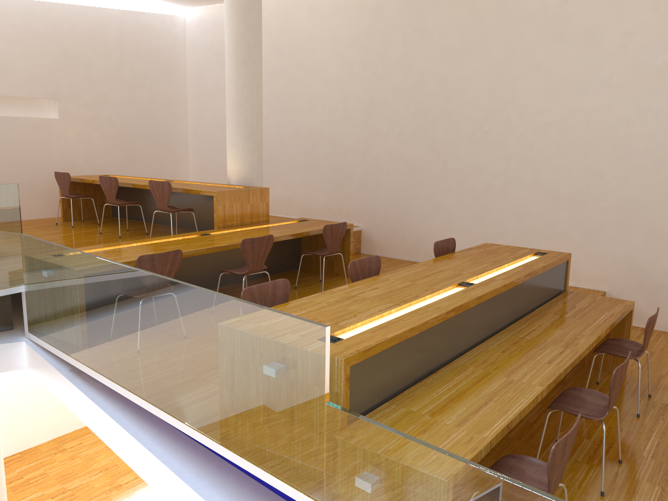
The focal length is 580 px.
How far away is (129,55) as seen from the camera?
348 inches

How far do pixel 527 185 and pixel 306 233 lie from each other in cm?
256

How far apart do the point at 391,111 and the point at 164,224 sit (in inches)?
130

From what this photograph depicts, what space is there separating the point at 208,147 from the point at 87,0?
2708mm

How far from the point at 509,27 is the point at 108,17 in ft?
18.9

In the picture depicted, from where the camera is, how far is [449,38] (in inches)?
266

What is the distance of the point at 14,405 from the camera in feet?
26.7

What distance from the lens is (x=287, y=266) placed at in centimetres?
673

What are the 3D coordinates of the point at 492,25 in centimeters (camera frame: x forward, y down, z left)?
(643, -250, -176)

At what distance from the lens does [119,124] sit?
29.0ft

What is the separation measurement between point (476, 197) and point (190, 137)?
5290 millimetres

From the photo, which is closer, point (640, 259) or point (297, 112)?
point (640, 259)

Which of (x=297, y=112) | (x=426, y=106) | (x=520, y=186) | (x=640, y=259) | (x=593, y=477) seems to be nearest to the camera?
(x=593, y=477)

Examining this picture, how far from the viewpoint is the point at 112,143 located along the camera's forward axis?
8806 mm

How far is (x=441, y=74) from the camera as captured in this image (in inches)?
271

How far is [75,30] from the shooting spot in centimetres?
815

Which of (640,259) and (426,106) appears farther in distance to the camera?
(426,106)

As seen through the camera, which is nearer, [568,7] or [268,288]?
[268,288]

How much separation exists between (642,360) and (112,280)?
14.2 feet

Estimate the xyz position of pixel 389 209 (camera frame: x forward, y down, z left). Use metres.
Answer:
(7.59, -0.53, -0.72)

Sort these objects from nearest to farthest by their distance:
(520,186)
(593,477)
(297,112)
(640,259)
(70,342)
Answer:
(593,477)
(70,342)
(640,259)
(520,186)
(297,112)

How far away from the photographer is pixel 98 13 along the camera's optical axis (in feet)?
27.5

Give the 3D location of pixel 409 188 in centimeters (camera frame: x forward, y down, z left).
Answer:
(735, -79, -97)
